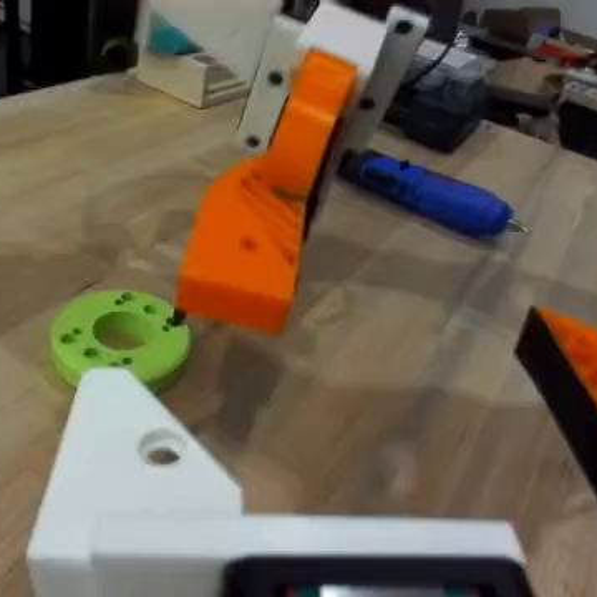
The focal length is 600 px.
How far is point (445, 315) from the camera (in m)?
0.495
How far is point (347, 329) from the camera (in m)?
0.461
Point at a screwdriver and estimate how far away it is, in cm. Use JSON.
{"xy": [445, 199], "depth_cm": 60.3}
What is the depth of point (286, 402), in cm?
38.8
